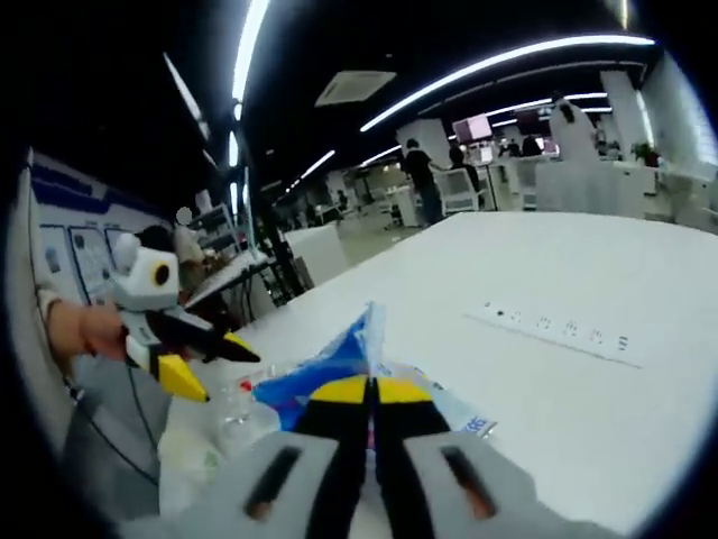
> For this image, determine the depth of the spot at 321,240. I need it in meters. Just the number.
2.035
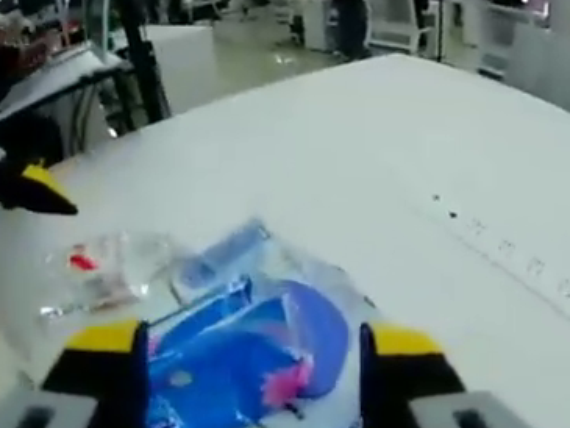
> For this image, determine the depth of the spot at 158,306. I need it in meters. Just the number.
0.268
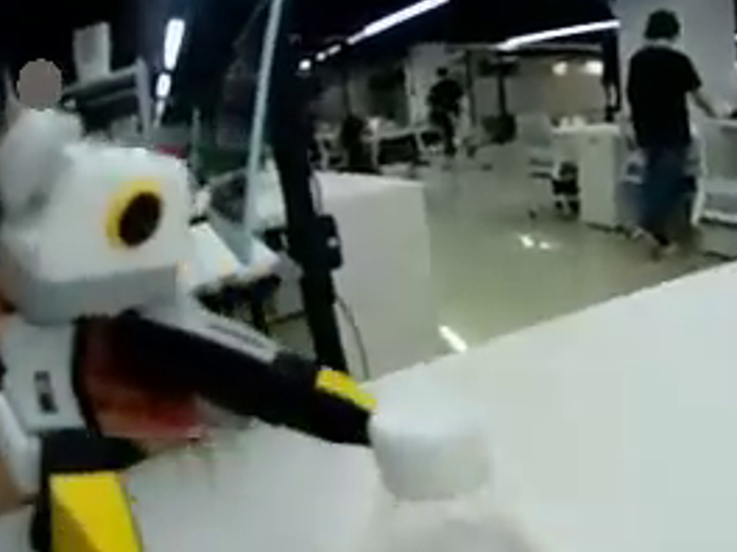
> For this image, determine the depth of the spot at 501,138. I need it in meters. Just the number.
5.751
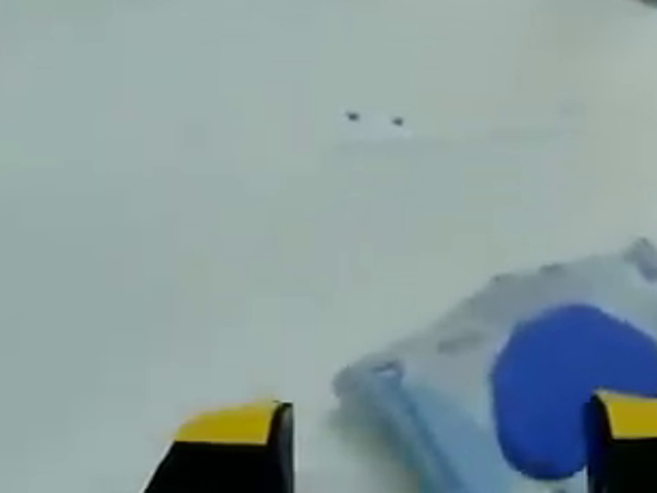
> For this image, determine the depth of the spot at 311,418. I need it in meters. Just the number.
0.181
